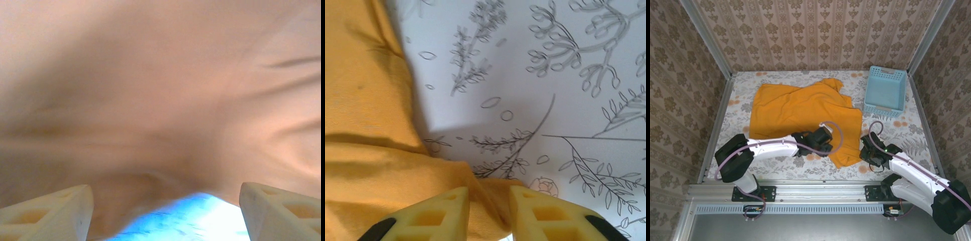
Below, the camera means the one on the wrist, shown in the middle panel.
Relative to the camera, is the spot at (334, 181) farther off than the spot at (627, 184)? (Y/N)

Y

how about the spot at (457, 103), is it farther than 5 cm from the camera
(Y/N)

Y

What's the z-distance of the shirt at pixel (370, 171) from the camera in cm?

12 cm

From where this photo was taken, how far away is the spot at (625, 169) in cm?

10 cm

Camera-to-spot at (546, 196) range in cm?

8 cm

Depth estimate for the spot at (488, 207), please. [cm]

11 cm

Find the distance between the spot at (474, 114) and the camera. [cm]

11 cm

